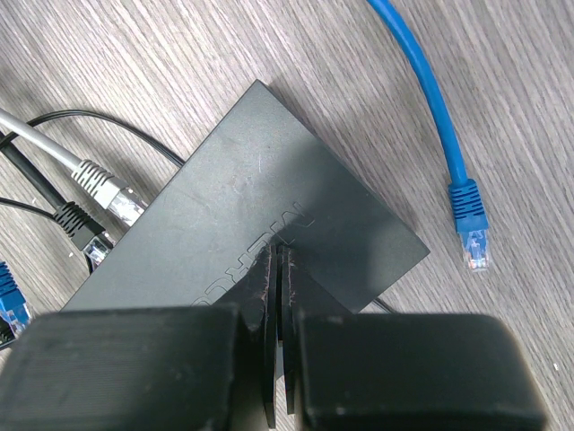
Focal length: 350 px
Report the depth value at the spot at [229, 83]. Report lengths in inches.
6.3
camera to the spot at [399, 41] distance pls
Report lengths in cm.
14.1
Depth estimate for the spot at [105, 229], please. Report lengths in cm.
17.4
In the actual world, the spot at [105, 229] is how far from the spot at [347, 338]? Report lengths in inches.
6.7
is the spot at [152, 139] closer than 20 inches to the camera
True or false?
True.
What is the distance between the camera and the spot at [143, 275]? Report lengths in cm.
16.0
